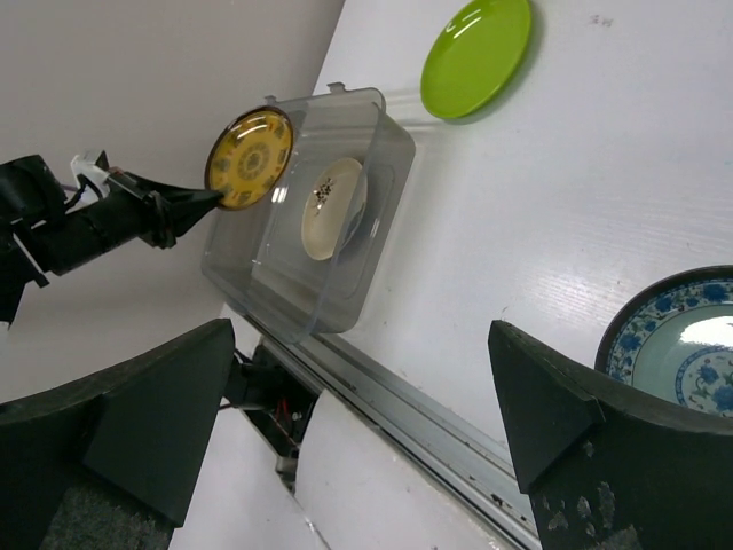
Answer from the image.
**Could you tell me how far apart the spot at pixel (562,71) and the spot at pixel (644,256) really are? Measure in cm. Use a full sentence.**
The direct distance between the spot at pixel (562,71) and the spot at pixel (644,256) works out to 20.1cm.

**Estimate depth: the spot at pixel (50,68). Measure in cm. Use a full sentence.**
From where the picture was taken, the spot at pixel (50,68) is about 65.9cm away.

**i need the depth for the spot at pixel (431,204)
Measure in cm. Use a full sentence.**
Along the camera's viewing axis, the spot at pixel (431,204) is 51.5cm out.

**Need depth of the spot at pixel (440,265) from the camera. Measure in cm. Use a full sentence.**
In camera coordinates, the spot at pixel (440,265) has a depth of 48.0cm.

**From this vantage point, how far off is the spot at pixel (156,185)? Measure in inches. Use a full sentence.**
In this image, the depth of the spot at pixel (156,185) is roughly 22.0in.

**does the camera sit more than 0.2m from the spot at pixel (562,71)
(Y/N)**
Y

